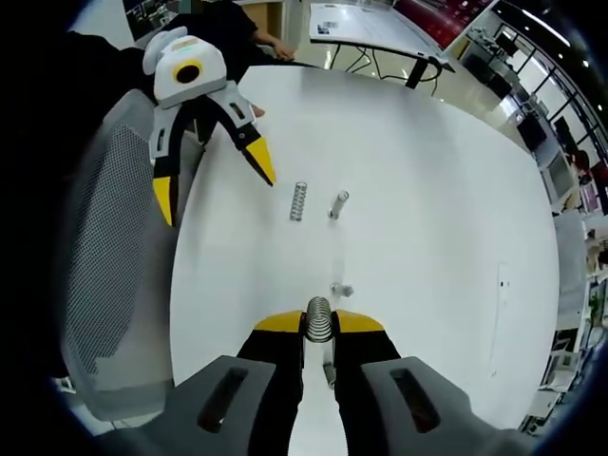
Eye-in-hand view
Is the distance from the camera to the surface at x=383, y=124 smaller than the distance from the camera to the surface at x=250, y=314?
Answer:
no
Compute the norm of the vector from the surface at x=426, y=322 to the surface at x=383, y=124. Report lengths in millimeters.
Answer:
roughly 347 millimeters
Is the surface at x=171, y=259 in excess of 120 millimeters from the lens?
Answer:
yes
How far away from the viewer does the surface at x=426, y=322 sit? Report lengths in millimeters.
Answer:
roughly 231 millimeters
does the camera sit more than 90 millimeters from the surface at x=161, y=336
Answer:
yes
What depth would a depth sensor at the camera report for the surface at x=200, y=283? Report lengths in millimeters.
Answer:
roughly 225 millimeters
Next, the distance between the surface at x=200, y=283 and the surface at x=171, y=259. Report lengths in millimeters.
Answer:
roughly 92 millimeters
From where this photo was taken, how far away is the surface at x=252, y=244? Report lengths in millimeters.
Answer:
roughly 247 millimeters
